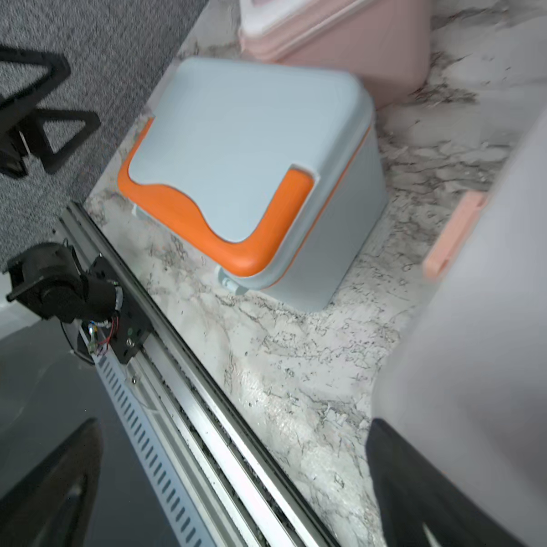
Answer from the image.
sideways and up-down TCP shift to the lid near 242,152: 0.3 centimetres right, 5.5 centimetres up.
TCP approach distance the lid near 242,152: 18.5 centimetres.
